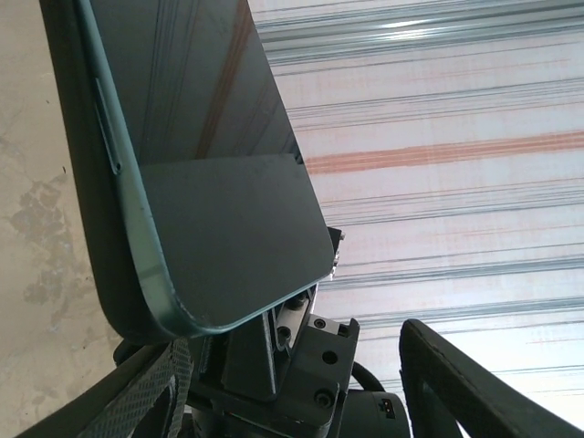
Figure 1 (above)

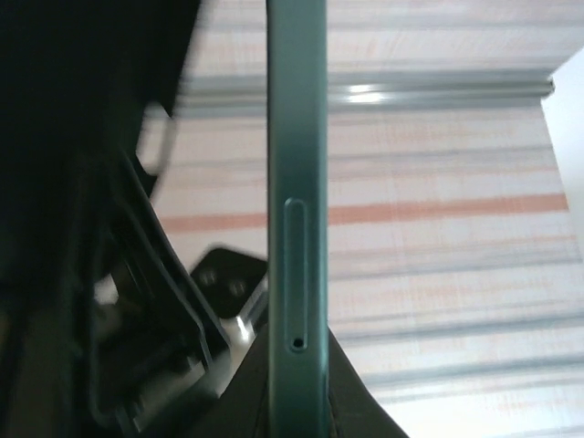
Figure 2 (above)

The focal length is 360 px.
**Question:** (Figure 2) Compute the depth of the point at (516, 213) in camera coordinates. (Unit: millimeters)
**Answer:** 706 millimetres

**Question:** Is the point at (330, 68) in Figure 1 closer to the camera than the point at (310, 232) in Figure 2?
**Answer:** no

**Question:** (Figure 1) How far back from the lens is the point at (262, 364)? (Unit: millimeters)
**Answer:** 126 millimetres

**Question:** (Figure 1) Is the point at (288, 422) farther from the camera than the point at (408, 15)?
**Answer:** no

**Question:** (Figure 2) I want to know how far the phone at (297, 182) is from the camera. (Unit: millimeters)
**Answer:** 62 millimetres

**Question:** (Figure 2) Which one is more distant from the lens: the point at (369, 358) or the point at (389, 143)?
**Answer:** the point at (389, 143)

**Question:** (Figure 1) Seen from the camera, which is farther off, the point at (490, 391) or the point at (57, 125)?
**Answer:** the point at (57, 125)

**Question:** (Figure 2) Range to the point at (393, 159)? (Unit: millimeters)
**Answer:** 718 millimetres

